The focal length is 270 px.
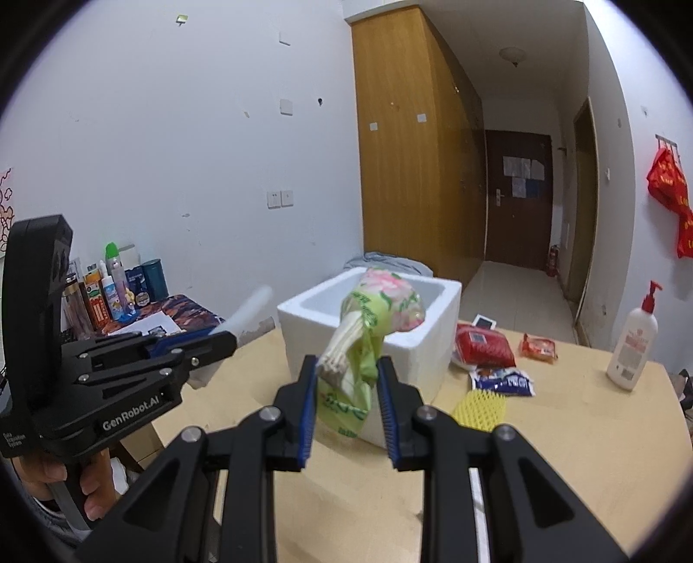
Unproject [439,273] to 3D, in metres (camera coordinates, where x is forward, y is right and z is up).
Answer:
(1.773, 0.645, 0.146)

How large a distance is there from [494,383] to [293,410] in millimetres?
373

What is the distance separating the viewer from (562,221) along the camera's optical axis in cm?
271.2

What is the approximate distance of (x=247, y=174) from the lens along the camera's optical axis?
1.103 metres

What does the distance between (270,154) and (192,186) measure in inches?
17.72

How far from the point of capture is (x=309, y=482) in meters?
0.243

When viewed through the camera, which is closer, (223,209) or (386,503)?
(386,503)

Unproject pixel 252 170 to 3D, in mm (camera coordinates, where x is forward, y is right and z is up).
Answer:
(1119, -454, 595)

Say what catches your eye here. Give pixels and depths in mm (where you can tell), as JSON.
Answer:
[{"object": "tube", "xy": [251, 308], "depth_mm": 207}, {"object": "foam box", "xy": [433, 342], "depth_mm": 260}, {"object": "lotion pump bottle", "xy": [633, 347]}, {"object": "wooden table", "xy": [585, 433]}]

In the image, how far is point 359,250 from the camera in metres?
1.965

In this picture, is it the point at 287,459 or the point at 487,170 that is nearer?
the point at 287,459

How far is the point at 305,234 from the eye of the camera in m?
1.496

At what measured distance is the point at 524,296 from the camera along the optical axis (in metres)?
2.443

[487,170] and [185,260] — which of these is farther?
[487,170]

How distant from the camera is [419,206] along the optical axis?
1639 mm

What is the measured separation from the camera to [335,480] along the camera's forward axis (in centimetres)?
24.7

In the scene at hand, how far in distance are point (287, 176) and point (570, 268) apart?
2.994 meters

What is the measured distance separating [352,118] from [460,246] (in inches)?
54.98
